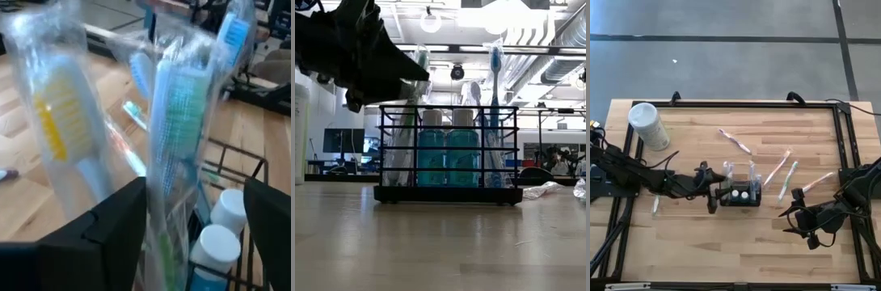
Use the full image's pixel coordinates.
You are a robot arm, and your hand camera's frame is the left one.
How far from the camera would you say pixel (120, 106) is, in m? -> 0.443
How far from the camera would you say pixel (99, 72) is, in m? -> 0.535
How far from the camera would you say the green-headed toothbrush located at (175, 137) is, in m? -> 0.098
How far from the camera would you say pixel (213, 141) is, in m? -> 0.401
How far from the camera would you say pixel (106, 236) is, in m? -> 0.063
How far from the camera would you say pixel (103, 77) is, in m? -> 0.521
